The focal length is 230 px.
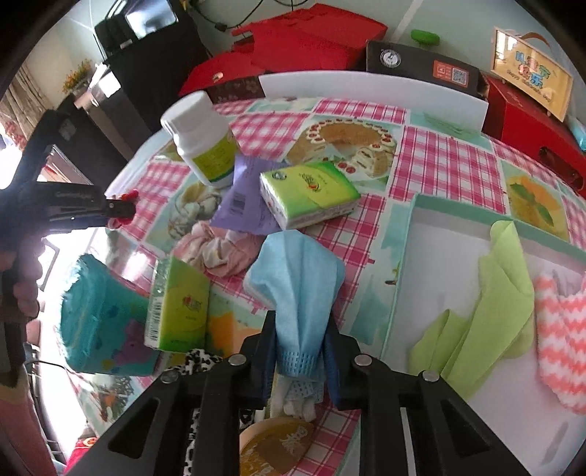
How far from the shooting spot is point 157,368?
0.503ft

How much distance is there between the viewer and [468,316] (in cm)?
11.4

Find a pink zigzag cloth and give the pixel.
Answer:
[560, 330]

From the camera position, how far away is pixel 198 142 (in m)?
0.171

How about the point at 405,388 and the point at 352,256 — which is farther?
the point at 352,256

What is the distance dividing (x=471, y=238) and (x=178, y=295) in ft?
0.715

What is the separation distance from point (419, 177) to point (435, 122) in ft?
0.383

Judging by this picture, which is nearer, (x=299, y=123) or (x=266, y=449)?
(x=266, y=449)

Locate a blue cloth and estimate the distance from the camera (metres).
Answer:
[297,278], 0.101 metres

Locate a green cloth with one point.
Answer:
[491, 293]

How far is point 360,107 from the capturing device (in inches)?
9.49

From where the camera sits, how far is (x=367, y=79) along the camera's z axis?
25.2cm

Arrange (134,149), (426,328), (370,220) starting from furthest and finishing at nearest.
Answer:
(134,149), (370,220), (426,328)

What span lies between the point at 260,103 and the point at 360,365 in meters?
0.380

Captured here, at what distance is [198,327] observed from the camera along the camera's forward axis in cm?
14.6

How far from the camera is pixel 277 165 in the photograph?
195 mm

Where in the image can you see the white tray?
(399, 264)

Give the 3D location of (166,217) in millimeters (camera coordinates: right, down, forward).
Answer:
(-154, -48, 231)

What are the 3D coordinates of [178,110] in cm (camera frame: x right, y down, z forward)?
(-10.5, -13.2, 14.7)

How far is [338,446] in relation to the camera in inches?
4.02

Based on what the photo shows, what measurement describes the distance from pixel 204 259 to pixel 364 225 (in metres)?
0.126
